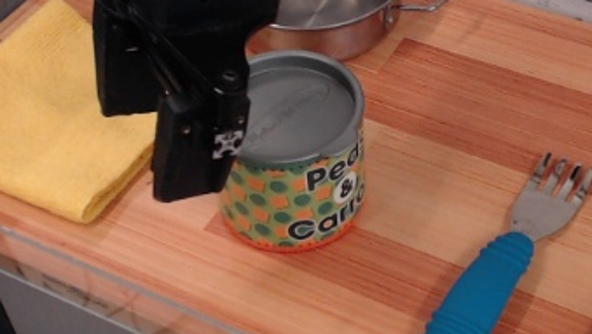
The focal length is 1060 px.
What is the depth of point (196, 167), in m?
0.383
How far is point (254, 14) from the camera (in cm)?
37.5
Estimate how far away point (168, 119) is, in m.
0.357
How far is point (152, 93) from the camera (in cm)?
42.7
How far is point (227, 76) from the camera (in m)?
0.345
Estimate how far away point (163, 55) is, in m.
0.378
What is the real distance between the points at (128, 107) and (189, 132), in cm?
7.8
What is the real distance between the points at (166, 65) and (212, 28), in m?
0.023
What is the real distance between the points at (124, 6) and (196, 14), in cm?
4.9
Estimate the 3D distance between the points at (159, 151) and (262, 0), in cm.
6.4
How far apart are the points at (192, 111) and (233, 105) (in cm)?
1.4
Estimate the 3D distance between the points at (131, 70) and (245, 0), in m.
0.071
